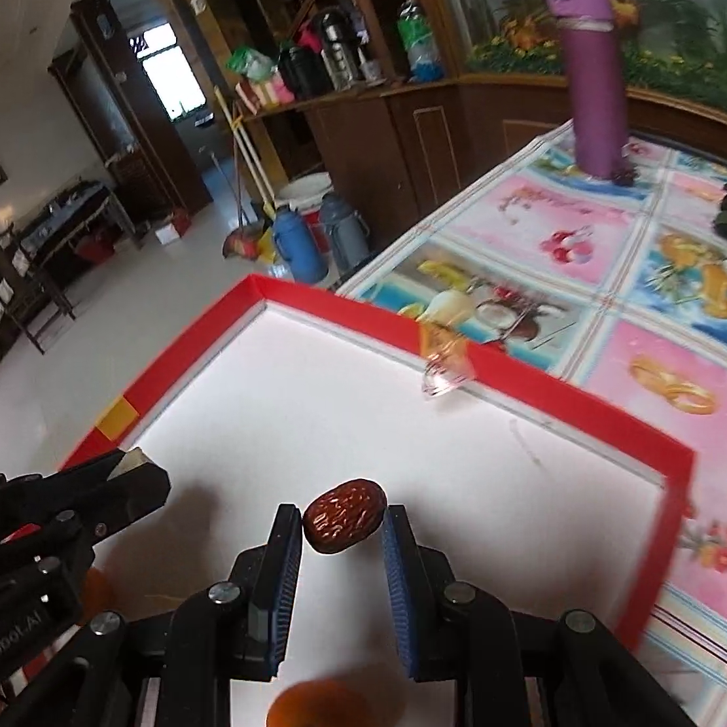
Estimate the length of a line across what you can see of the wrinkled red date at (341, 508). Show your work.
Physical size ~ 1.9 cm
Opposite edges: (331, 488), (359, 542)
Size in the image = sqrt((359 - 331)**2 + (542 - 488)**2) = 61 px
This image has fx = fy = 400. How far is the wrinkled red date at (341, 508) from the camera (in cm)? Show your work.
Distance from the camera = focal length * physical size / size in the image = 400 * 1.9 / 61 = 12.5 cm
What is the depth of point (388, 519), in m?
0.11
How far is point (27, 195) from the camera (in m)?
2.88
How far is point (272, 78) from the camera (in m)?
1.20
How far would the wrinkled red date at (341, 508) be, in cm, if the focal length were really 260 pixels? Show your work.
Distance from the camera = focal length * physical size / size in the image = 260 * 1.9 / 61 = 8.1 cm
